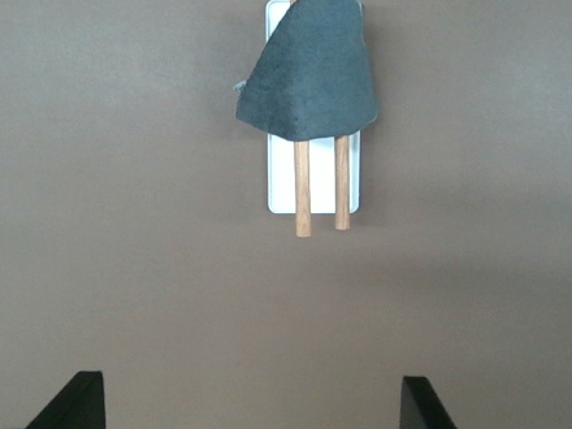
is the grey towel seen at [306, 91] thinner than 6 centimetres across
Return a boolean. False
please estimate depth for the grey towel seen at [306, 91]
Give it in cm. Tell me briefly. I'd say 45 centimetres.
